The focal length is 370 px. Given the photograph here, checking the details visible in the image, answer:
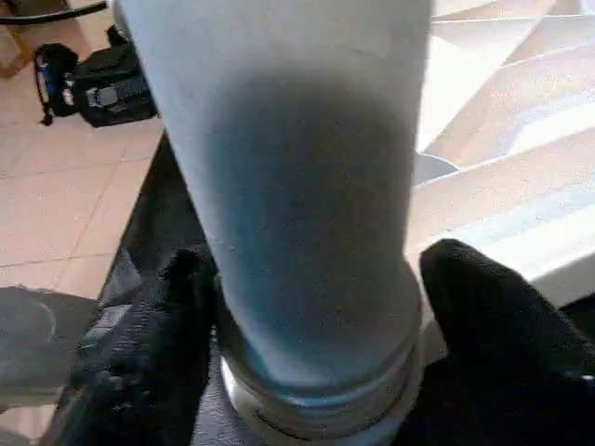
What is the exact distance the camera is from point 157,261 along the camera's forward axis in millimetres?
186

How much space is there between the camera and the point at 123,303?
0.171 meters

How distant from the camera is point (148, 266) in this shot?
185 mm

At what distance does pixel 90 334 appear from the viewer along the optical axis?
158mm

